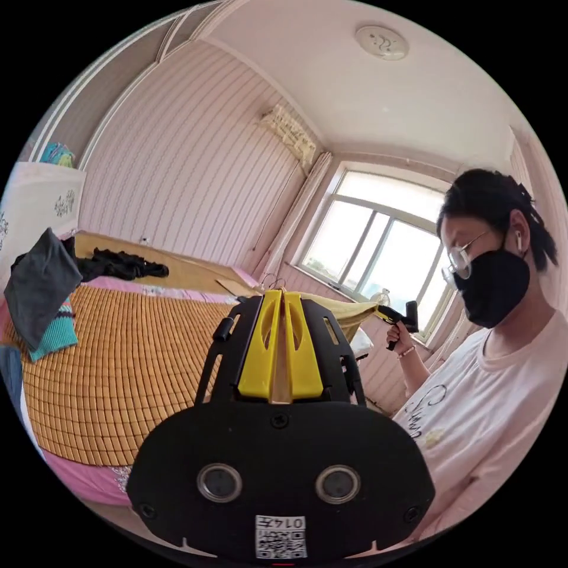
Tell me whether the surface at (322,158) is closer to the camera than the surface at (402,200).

No.

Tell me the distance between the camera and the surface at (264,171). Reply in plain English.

The picture puts the surface at (264,171) at a depth of 1.97 m.

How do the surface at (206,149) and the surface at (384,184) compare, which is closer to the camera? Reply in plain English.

Between the surface at (384,184) and the surface at (206,149), the nearer to the camera turns out to be the surface at (206,149).

